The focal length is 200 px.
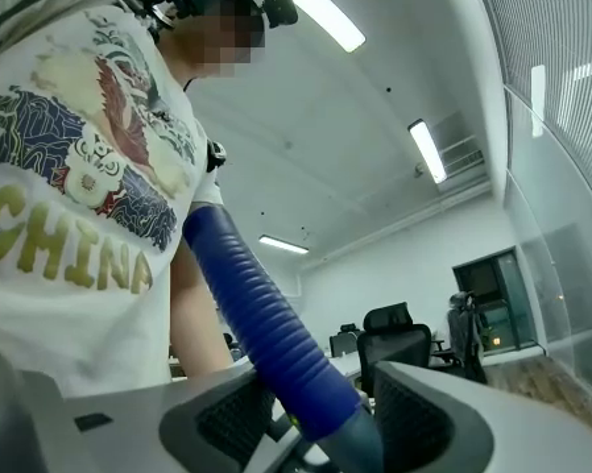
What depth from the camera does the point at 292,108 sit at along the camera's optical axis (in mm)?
2551

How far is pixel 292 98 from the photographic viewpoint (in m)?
2.423

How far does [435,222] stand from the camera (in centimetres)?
351.1

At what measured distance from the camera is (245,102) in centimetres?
241.9

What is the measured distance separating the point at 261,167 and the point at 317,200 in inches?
53.33

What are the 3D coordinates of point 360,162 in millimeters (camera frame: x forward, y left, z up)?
(3366, -1120, 1341)

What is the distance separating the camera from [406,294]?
3599 mm

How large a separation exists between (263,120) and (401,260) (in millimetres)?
3671

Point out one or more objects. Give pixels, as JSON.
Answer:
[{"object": "mop handle", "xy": [272, 319]}]

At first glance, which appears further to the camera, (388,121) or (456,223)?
(456,223)

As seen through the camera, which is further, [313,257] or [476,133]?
[313,257]

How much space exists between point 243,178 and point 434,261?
3.960 metres

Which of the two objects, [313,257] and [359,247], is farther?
[313,257]

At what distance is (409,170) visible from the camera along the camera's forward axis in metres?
3.453

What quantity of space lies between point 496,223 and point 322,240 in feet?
13.624

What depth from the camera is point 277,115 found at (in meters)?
2.623

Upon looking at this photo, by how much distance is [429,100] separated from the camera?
91.29 inches

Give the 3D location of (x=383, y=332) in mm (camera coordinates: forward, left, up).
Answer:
(1146, -577, -641)
